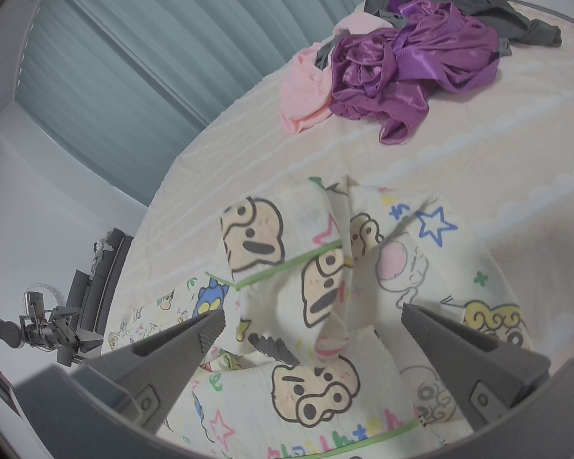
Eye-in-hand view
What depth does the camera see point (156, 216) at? 67.9 cm.
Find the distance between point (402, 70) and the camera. 13.6 cm.
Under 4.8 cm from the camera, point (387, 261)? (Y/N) N.
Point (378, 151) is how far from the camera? 15.9 cm.
